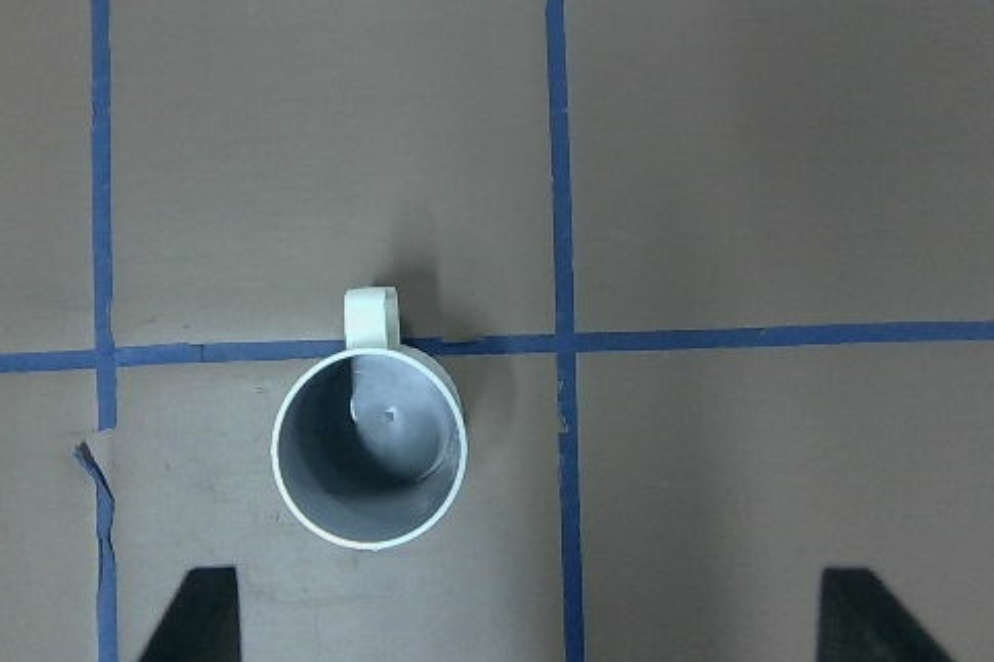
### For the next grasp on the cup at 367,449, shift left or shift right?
left

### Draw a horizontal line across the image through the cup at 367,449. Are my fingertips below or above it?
below

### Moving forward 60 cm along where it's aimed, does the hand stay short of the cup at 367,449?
no

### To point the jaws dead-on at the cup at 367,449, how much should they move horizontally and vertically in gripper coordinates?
left by 5.7 cm and down by 8.4 cm

